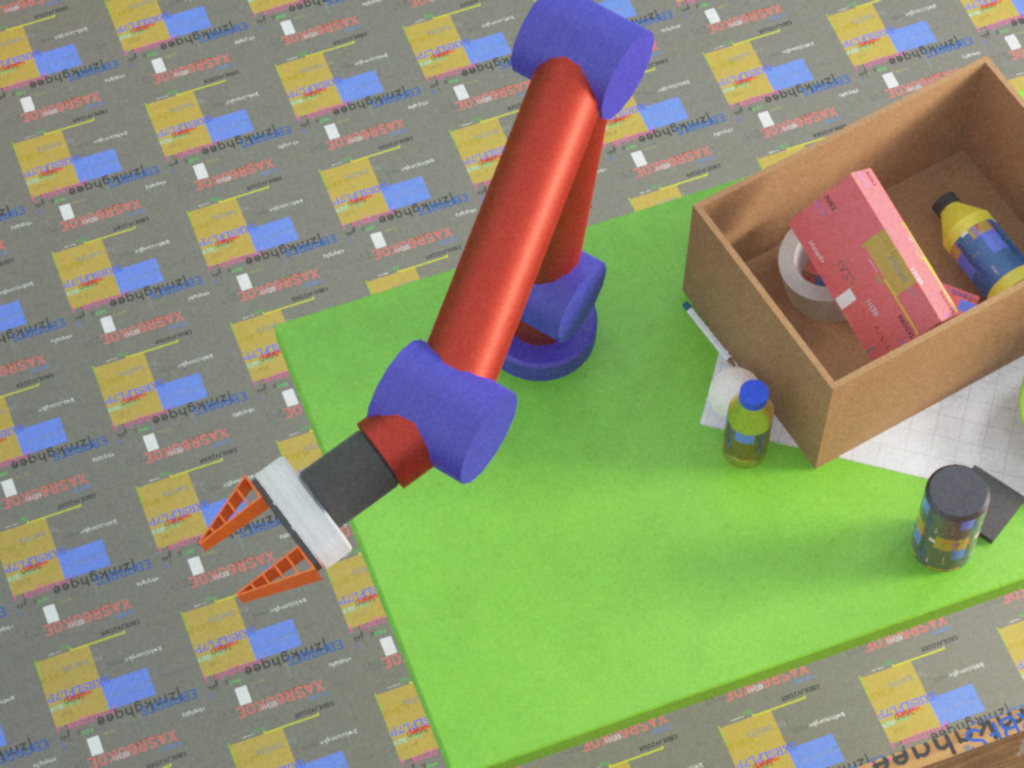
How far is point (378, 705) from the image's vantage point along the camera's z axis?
146.38 inches

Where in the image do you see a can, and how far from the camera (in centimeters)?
(949, 517), 290.8 centimeters

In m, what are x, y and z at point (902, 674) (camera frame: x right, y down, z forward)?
(0.506, 0.377, 3.750)

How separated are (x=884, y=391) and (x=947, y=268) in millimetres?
253

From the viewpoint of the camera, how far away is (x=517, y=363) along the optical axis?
10.147 ft

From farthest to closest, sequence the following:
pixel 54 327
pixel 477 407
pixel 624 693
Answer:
pixel 54 327, pixel 624 693, pixel 477 407

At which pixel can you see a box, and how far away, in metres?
(872, 264), 2.999 metres

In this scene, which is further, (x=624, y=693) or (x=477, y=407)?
(x=624, y=693)

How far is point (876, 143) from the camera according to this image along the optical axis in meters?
3.139

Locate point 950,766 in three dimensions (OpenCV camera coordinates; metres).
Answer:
(0.387, 0.337, 2.551)

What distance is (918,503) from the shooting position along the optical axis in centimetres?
305.1

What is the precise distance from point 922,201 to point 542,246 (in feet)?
2.280

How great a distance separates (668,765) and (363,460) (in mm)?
1197

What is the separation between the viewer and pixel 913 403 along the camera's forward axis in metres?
3.074

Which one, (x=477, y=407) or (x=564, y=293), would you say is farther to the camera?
(x=564, y=293)

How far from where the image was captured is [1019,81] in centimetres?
422.4

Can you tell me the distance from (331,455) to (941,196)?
89.4 cm

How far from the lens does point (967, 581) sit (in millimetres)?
3006

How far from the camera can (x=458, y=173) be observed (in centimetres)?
413.0
